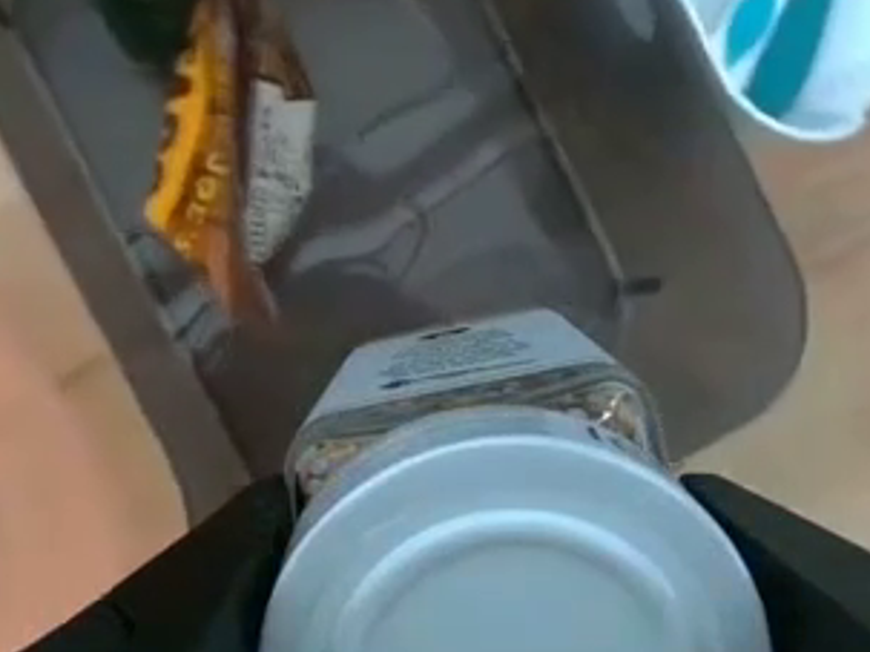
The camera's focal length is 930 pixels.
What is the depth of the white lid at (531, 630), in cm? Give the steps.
Physical size: about 4.0 cm
Endpoints: (265, 630), (765, 630)
Apparent size = 765 - 265 = 500 px
Depth = focal length * physical size / apparent size = 930 * 4.0 / 500 = 7.4 cm
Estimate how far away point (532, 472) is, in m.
0.074
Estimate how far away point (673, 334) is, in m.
0.274
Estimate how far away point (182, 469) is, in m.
0.259
